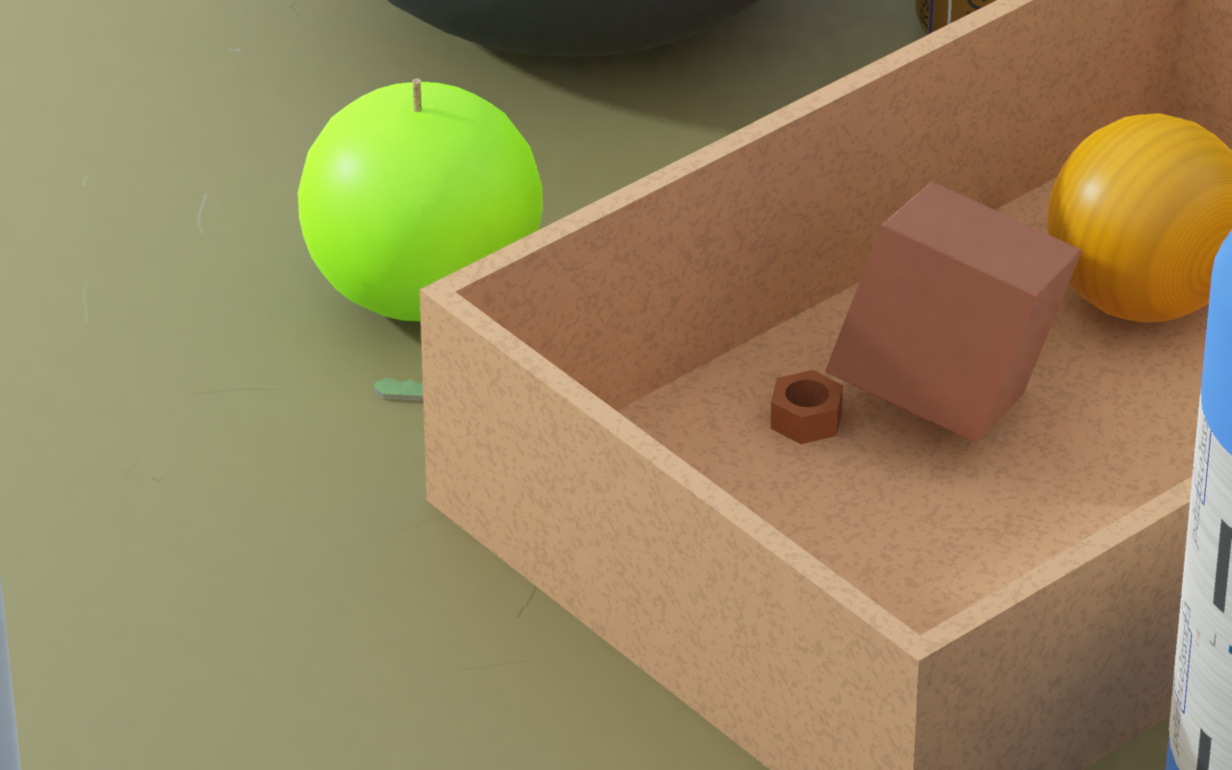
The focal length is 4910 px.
depth to the cube at pixel (x=953, y=311) - 137 cm
the nut at pixel (x=807, y=406) distance from viewpoint - 142 cm
distance from the nut at pixel (x=807, y=406) to the cube at pixel (x=953, y=311) - 7 cm
est. distance the point at (x=694, y=356) to the point at (x=826, y=5) - 20 cm
the point at (x=1126, y=350) distance from lens - 144 cm
